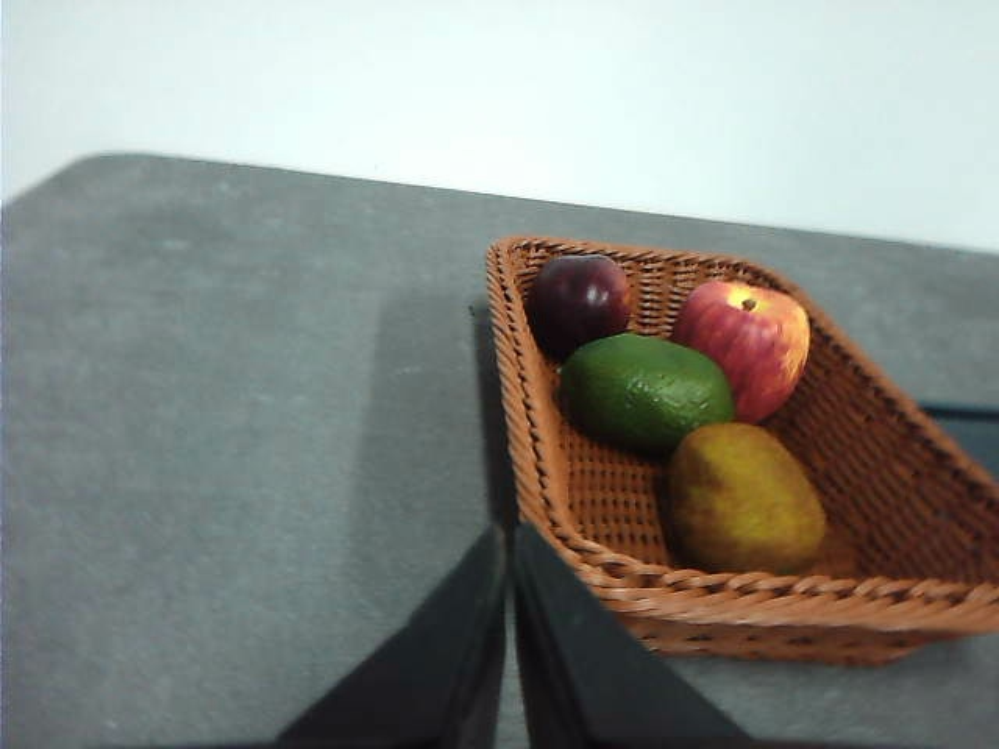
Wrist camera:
**If I want the fingers aimed exactly at the wicker basket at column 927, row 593, how do I shift them without going forward?
a: 13.0 centimetres to the left, 7.2 centimetres down b: 13.0 centimetres to the right, 7.2 centimetres up c: 13.0 centimetres to the left, 7.2 centimetres up d: 13.0 centimetres to the right, 7.2 centimetres down**
d

**How far are the pincers' tips from the red-and-yellow apple at column 751, row 328?
a: 49.4 centimetres b: 26.5 centimetres**
b

**Find the depth of the green fruit at column 636, row 390.
a: 46.7 centimetres b: 32.5 centimetres**
b

**What's the approach distance from the fingertips to the wicker basket?
a: 8.1 centimetres b: 15.2 centimetres c: 4.3 centimetres d: 2.3 centimetres**
a

**Which way, and how far, should the hand shift sideways to be centered on the green fruit at column 636, row 390?
a: 5.6 centimetres to the left b: 5.6 centimetres to the right**
b

